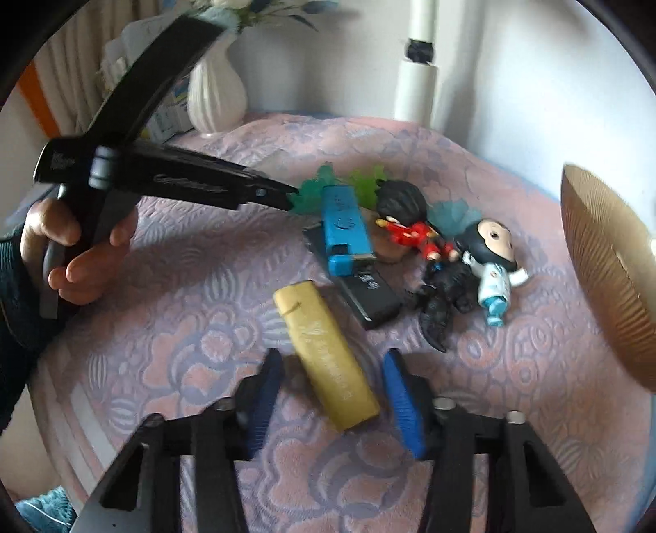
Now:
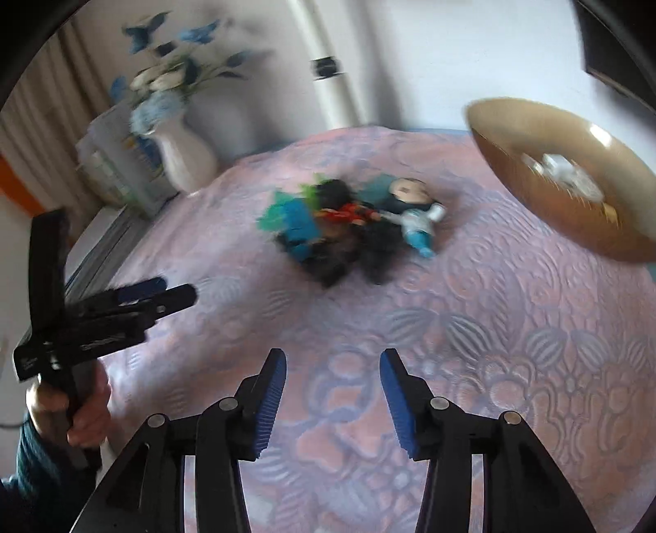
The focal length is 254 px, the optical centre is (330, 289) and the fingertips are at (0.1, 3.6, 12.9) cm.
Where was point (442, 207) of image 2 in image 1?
[525, 273]
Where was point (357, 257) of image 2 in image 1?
[423, 303]
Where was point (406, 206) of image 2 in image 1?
[491, 258]
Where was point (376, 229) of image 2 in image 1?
[452, 273]
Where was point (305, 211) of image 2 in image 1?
[355, 207]
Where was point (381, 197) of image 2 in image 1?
[456, 230]
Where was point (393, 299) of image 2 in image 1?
[450, 373]
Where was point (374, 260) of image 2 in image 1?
[440, 313]
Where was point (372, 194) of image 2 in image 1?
[444, 220]
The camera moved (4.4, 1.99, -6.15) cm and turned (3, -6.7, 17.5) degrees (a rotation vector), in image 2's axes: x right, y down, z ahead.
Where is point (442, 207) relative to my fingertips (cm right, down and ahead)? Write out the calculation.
Same point in image 1: (525, 273)
Lens distortion: too large to triangulate
Estimated depth ≈ 17.1 cm
Right of the camera ≈ 8.5 cm
Down from the camera ≈ -6.2 cm
From the fingertips = (right, down, depth) − fingertips = (8.5, -6.2, 17.1) − (0.1, 3.6, 12.9) = (8.4, -9.8, 4.2) cm
Would closing now pinch that exact spot? no
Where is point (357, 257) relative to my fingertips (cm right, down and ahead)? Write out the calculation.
Same point in image 1: (423, 303)
Lens distortion: small
Without the rotation = (423, 303) rotated by (-3, 6.7, -17.5) degrees = (460, 282)
Parallax in x = 460 − 357 = 103 px
Pixels from centre = 460 − 330 = 130 px
Depth = (focal length × move right − pixels from centre × move ahead) / parallax = (254 × 4.4 − 130 × (-6.15)) / 103 = (1117.6 − (-799.5)) / 103 = 1917.1 / 103 = 18.6 cm
Right of the camera = (x − centre x) × depth / focal length = (357 − 330) × 18.6 / 254 = 2.0 cm
Down from the camera = (y − centre y) × depth / focal length = (257 − 289) × 18.6 / 254 = -2.3 cm
From the fingertips = (right, down, depth) − fingertips = (2.0, -2.3, 18.6) − (0.1, 3.6, 12.9) = (1.9, -5.9, 5.7) cm
Would closing now pinch that exact spot? no
